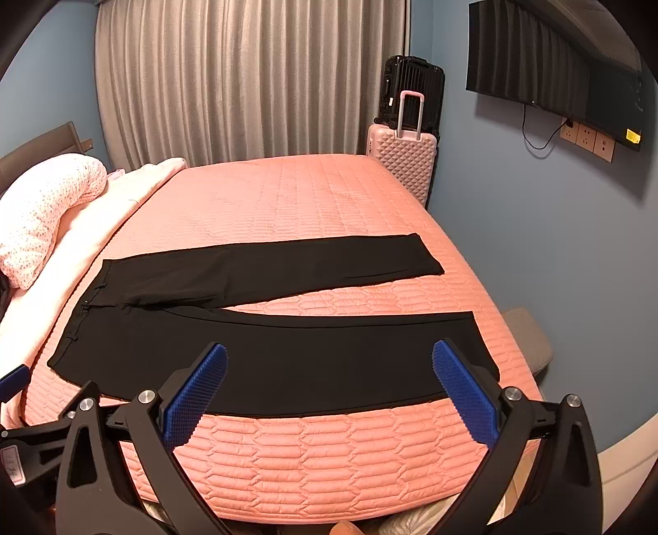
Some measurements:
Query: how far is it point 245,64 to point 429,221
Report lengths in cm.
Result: 155
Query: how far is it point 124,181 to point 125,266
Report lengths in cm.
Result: 88
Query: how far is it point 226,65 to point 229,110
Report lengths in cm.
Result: 34
